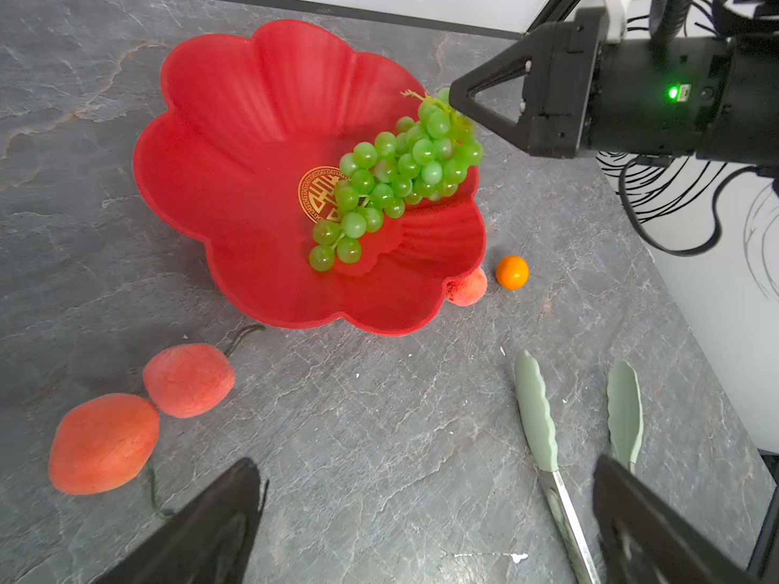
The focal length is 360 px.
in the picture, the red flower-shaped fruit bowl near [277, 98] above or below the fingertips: above
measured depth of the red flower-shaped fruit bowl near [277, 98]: 31.0 cm
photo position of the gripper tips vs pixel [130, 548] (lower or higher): higher
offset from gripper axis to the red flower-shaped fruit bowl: 12.7 cm to the left, then 7.2 cm up
